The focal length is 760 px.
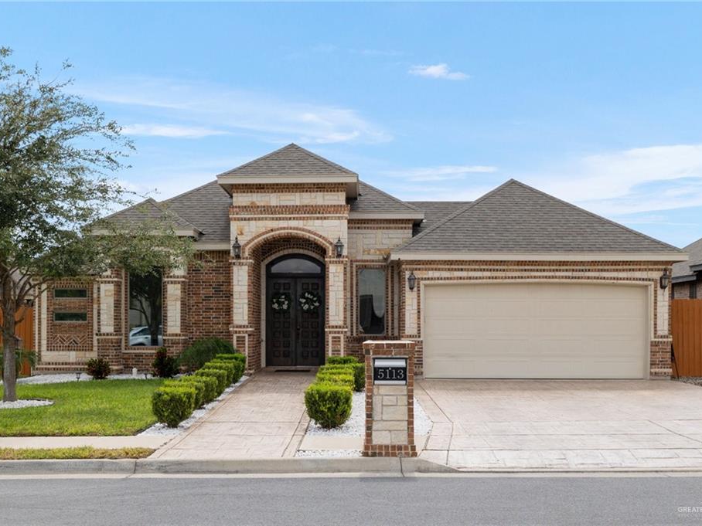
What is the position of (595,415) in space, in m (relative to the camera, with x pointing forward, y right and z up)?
(12.80, 4.12, -2.58)

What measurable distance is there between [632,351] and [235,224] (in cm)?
1044

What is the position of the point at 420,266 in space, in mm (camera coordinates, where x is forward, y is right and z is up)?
(18809, 1713, -77)

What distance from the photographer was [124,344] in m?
20.0

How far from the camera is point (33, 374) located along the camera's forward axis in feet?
66.0

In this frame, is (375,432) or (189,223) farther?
(189,223)

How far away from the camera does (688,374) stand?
63.9ft

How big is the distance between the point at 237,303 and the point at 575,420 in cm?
956

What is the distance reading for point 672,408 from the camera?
1363 cm

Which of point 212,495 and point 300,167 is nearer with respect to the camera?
point 212,495

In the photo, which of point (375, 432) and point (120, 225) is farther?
point (120, 225)

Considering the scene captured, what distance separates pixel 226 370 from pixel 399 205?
24.8ft

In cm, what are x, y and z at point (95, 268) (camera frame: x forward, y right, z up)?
(1472, -495, -10)

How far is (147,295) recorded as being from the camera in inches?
795

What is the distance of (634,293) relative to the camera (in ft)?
62.1

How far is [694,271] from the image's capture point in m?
25.3

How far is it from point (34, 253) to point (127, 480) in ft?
21.8

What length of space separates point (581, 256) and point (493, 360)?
3.33 meters

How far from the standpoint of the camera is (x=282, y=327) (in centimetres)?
2121

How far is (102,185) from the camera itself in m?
14.6

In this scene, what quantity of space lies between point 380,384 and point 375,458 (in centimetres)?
93

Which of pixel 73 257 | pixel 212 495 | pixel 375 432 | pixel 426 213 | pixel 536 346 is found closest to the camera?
pixel 212 495

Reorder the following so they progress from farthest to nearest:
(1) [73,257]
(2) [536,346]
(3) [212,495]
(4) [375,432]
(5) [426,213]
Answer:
1. (5) [426,213]
2. (2) [536,346]
3. (1) [73,257]
4. (4) [375,432]
5. (3) [212,495]
